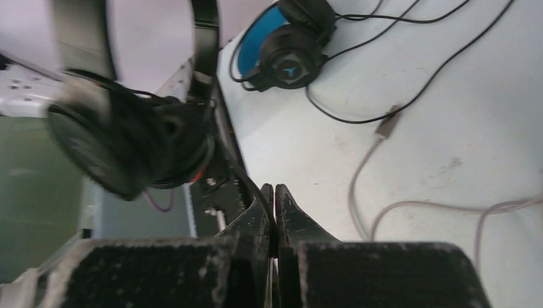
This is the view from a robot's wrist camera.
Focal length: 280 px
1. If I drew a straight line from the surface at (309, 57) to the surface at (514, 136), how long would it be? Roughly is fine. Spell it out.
twenty-seven centimetres
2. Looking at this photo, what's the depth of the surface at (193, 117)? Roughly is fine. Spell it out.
twenty-three centimetres
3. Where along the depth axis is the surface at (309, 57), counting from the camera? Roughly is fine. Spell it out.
forty-one centimetres
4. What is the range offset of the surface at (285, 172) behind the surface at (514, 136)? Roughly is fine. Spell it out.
sixteen centimetres
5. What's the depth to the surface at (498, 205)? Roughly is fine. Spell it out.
twenty-eight centimetres
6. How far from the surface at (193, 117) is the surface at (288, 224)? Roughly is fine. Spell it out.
sixteen centimetres
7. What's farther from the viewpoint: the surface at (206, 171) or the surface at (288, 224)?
the surface at (206, 171)
